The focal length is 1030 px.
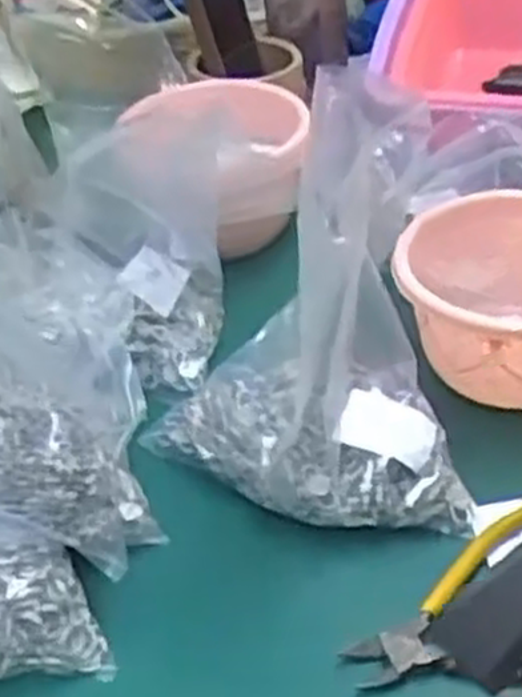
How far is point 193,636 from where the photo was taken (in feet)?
1.789

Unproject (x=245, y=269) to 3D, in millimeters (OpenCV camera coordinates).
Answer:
(-13, -62, 805)

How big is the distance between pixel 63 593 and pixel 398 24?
2.100 feet

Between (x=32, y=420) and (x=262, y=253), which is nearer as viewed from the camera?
(x=32, y=420)

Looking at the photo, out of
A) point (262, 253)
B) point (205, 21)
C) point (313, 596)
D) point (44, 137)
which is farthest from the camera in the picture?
point (44, 137)

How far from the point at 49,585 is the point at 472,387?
294 mm

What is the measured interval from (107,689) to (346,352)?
0.793 ft

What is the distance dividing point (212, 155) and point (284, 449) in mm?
209

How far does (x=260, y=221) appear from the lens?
0.736 m

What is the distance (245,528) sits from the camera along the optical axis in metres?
0.607

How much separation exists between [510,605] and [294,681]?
179 millimetres

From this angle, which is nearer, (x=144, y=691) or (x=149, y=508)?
(x=144, y=691)

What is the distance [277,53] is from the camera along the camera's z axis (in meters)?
0.931

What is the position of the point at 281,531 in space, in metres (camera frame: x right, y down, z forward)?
(0.011, 0.106, 0.602)

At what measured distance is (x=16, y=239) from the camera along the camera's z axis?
706 mm

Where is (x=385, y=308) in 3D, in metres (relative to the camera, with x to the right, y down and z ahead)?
(0.074, -0.024, 0.623)

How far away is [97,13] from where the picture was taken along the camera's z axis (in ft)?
3.586

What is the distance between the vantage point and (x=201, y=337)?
0.724 m

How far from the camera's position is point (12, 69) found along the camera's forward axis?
1.053 metres

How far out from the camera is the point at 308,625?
54.5 centimetres

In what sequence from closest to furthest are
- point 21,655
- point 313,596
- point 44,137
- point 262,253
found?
point 21,655
point 313,596
point 262,253
point 44,137

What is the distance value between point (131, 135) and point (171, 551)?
0.800 feet
